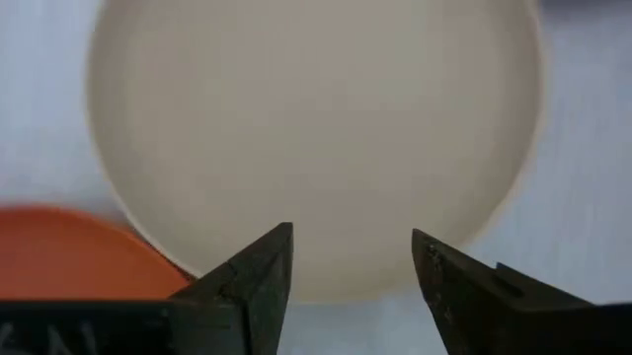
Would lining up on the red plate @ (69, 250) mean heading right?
No.

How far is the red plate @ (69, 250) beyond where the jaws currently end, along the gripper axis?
Approx. 2.2 in.

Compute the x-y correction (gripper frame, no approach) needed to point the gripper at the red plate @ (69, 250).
Left: 5.9 in, down: 1.8 in.

